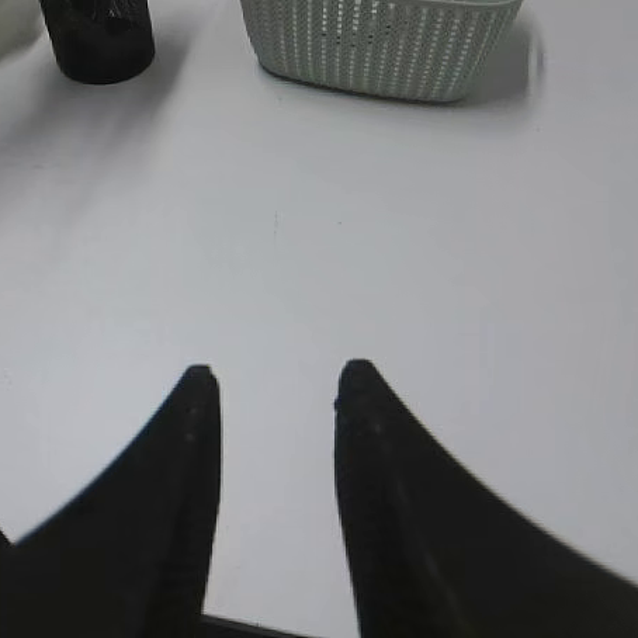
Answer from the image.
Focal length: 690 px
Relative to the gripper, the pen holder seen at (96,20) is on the left.
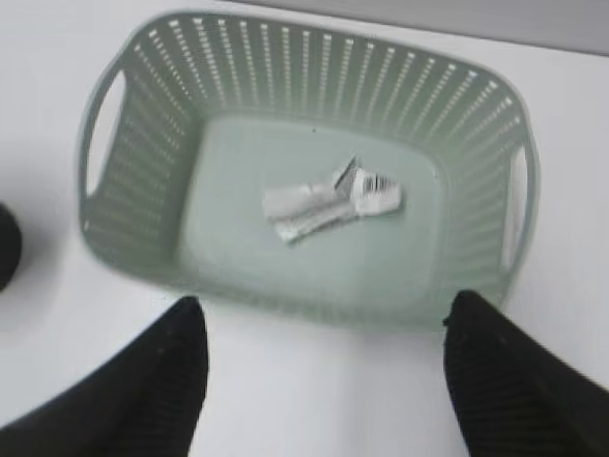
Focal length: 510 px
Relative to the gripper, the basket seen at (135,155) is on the left.
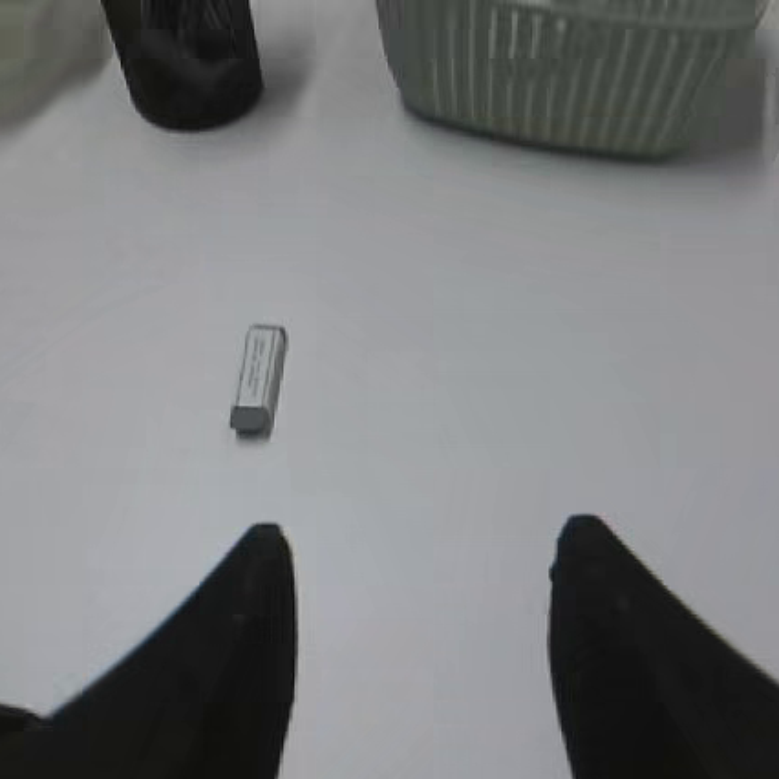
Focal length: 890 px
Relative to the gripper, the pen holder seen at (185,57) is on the left.
